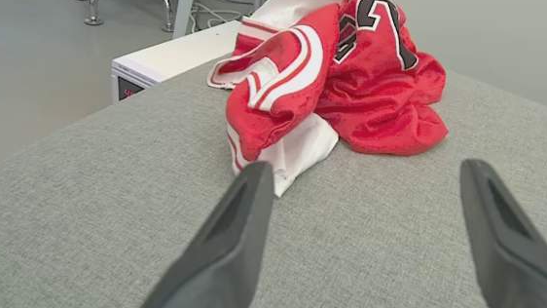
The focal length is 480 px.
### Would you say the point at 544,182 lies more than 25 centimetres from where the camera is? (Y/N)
Y

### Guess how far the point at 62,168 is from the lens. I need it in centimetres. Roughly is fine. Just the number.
34

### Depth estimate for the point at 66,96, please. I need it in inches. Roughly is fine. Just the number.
44

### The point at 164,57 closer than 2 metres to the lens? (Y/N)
Y

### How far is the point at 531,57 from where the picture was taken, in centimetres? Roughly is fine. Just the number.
70

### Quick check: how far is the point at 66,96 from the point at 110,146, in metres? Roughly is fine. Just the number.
0.85

